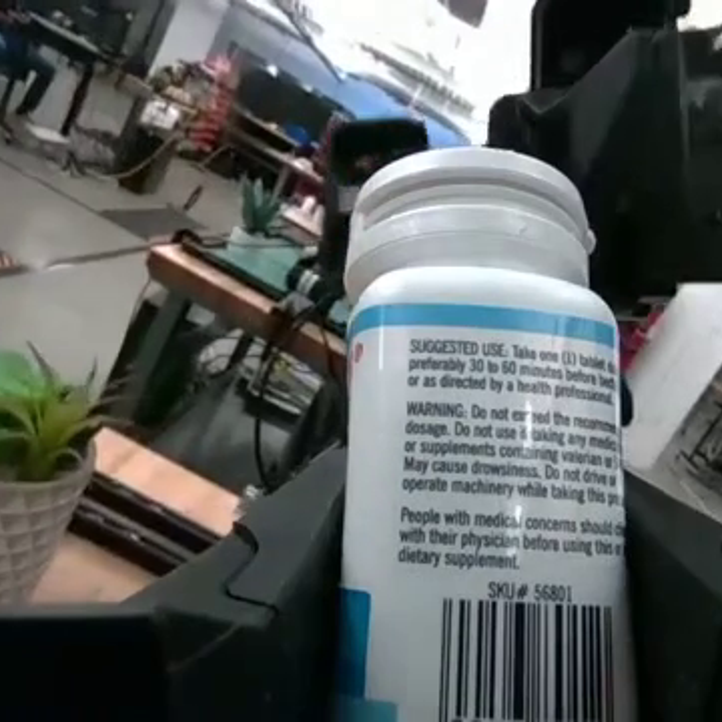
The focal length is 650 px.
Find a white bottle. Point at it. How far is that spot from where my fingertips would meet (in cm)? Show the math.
Where the fingertips would meet: at (471, 479), depth ≈ 11.0 cm
White bottle: at (484, 622), depth ≈ 7.1 cm
Forward = object depth - fingertip depth = 7.1 - 11.0 = -3.9 cm
Right of the fingertips ≈ -0.2 cm
Down from the fingertips ≈ 0.9 cm
Straight-line distance = sqrt(forward^2 + right^2 + down^2) = sqrt((-3.9)^2 + (-0.2)^2 + 0.9^2) = 4.0 cm
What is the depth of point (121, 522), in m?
0.606
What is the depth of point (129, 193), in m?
5.274
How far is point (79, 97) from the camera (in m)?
4.980
